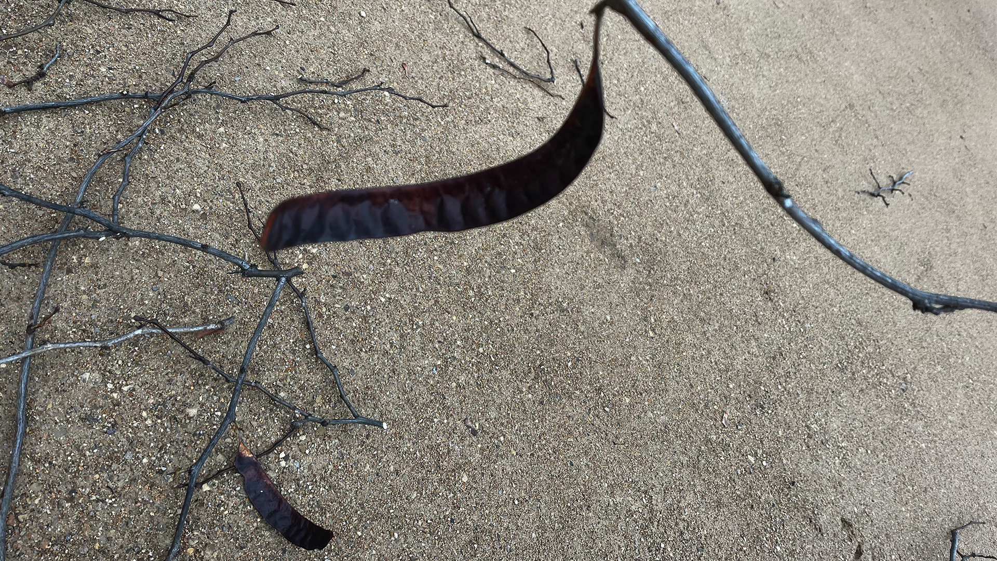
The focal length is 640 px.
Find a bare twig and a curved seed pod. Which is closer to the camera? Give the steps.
Bare twig: at (519, 77), depth ≈ 50.3 cm
Curved seed pod: at (448, 194), depth ≈ 21.0 cm
Depths: 21.0 < 50.3
Closer: curved seed pod
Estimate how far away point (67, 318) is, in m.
0.34
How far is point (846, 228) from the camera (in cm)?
55.9
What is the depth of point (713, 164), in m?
0.53
